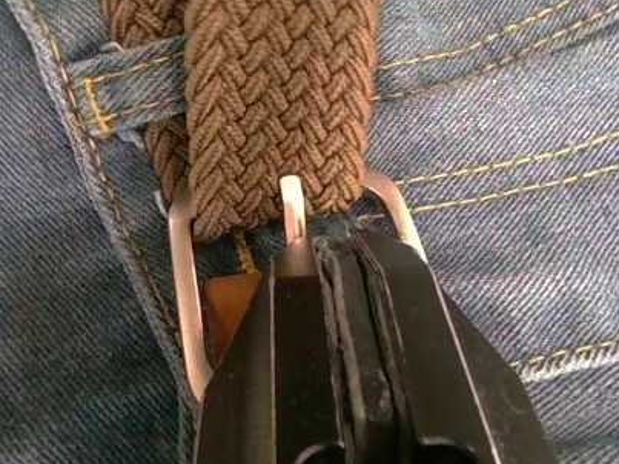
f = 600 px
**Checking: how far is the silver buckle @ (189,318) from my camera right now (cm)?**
9.1

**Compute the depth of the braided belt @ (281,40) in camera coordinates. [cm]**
8.8

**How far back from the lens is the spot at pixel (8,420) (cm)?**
9.9

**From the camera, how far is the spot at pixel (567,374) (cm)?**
10.7

